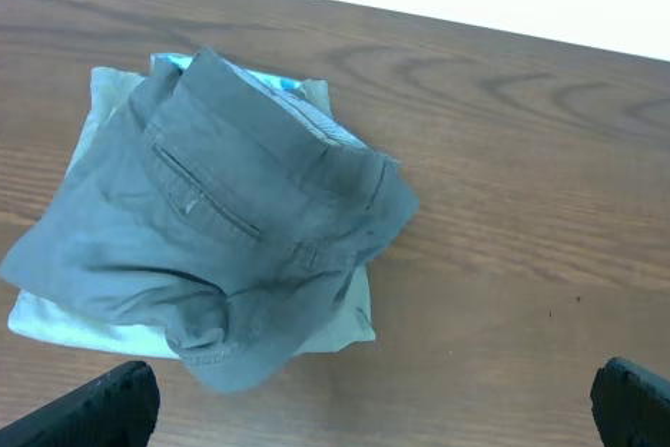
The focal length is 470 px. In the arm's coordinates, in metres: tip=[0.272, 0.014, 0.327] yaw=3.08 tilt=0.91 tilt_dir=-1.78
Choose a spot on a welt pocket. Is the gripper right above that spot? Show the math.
Welt pocket: at (199, 195)
Where the gripper would land: (302, 426)
Error right in the image ≈ -0.101 m
Error up in the image ≈ 0.172 m
Image right, in the arm's axes = (cos(yaw), sin(yaw)) = (cos(3.08), sin(3.08)) = (-0.998, 0.062)
Image up, in the arm's axes = (-sin(yaw), cos(yaw)) = (-0.062, -0.998)
Move = error right * image right + error up * image up = -0.101 * (-0.998, 0.062) + 0.172 * (-0.062, -0.998) = (0.090, -0.178) m
Goal = tip + move = (0.272, 0.014) + (0.090, -0.178) = (0.362, -0.164) m
Distance to move = sqrt(0.090^2 + (-0.178)^2) = 0.199 m
Lined up (within 0.02 m)? 0.199 >= 0.02, so no
